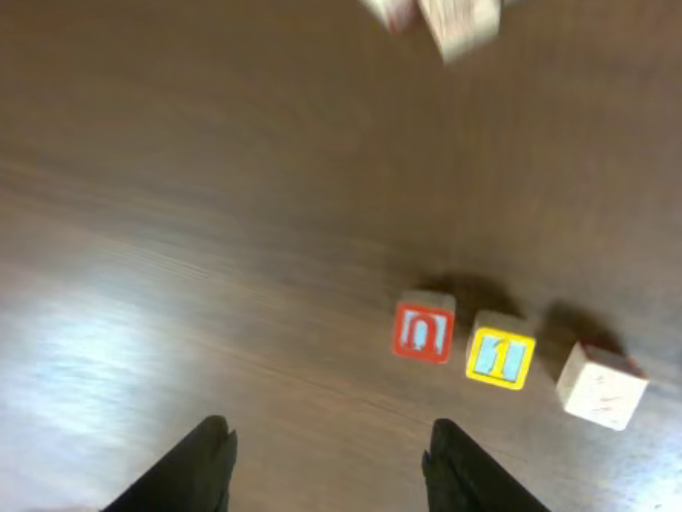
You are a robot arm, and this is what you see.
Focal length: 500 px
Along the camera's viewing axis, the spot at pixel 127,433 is 381 mm out.
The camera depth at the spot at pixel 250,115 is 310 mm.
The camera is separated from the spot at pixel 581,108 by 264 mm.
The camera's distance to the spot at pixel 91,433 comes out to 391 mm.
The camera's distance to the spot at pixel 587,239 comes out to 275 mm.
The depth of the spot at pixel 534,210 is 279 mm.
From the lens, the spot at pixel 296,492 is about 351 mm away.
